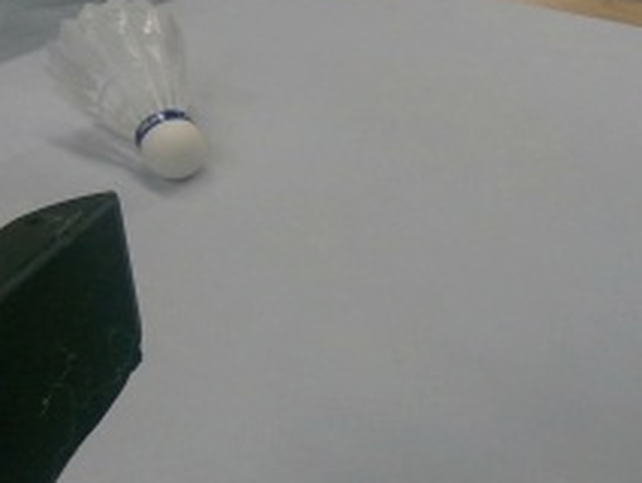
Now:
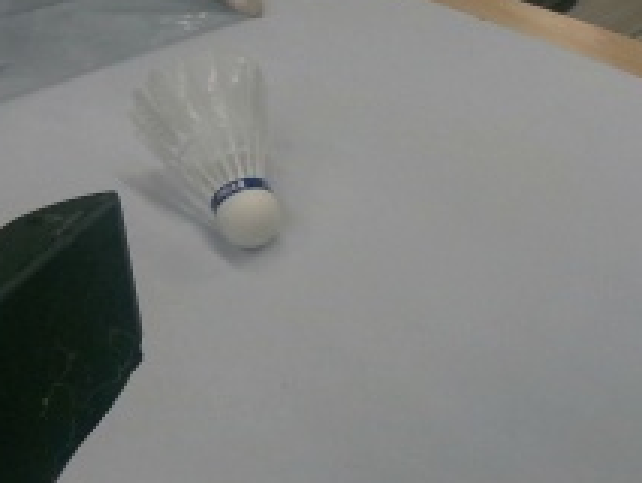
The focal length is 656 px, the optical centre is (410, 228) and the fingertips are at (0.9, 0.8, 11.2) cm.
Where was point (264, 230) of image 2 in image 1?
[189, 160]
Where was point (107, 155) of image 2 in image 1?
[34, 124]
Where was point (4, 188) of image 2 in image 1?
out of view
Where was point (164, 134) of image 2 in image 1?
[81, 81]
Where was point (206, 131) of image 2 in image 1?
[122, 72]
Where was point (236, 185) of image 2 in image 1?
[156, 118]
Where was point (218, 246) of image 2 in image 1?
[146, 182]
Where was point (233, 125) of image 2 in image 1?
[148, 64]
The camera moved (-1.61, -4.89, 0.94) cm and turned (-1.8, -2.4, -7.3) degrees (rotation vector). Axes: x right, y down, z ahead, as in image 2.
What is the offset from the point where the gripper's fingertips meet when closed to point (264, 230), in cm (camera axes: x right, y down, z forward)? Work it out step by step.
Same point in image 1: (189, 160)
Lens distortion: small
Without the rotation = (189, 160) rotated by (1.8, 2.4, 7.3) degrees = (230, 115)
Parallax in y = 115 − 230 = -115 px
Pixels from centre = 115 − 228 = -113 px
Depth = (focal length × move down − pixels from centre × move ahead) / parallax = (656 × (-4.89) − (-113) × 0.94) / (-115) = (-3207.84 − (-106.22)) / (-115) = -3101.62 / (-115) = 27.0 cm
Right of the camera = (x − centre x) × depth / focal length = (264 − 410) × 27.0 / 656 = -6.0 cm
Down from the camera = (y − centre y) × depth / focal length = (230 − 228) × 27.0 / 656 = 0.1 cm
From the fingertips = (right, down, depth) − fingertips = (-6.0, 0.1, 27.0) − (0.9, 0.8, 11.2) = (-6.9, -0.7, 15.8) cm
Would closing now pinch that exact spot? no
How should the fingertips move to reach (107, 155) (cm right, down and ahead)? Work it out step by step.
Same point in image 1: (34, 124)
Lens distortion: small
Without the rotation = (34, 124) rotated by (1.8, 2.4, 7.3) degrees = (84, 61)
Parallax in y = 61 − 155 = -94 px
Pixels from centre = 61 − 228 = -167 px
Depth = (focal length × move down − pixels from centre × move ahead) / parallax = (656 × (-4.89) − (-167) × 0.94) / (-94) = (-3207.84 − (-156.98)) / (-94) = -3050.86 / (-94) = 32.5 cm
Right of the camera = (x − centre x) × depth / focal length = (107 − 410) × 32.5 / 656 = -15.0 cm
Down from the camera = (y − centre y) × depth / focal length = (155 − 228) × 32.5 / 656 = -3.6 cm
From the fingertips = (right, down, depth) − fingertips = (-15.0, -3.6, 32.5) − (0.9, 0.8, 11.2) = (-15.9, -4.4, 21.3) cm
Would closing now pinch that exact spot? no
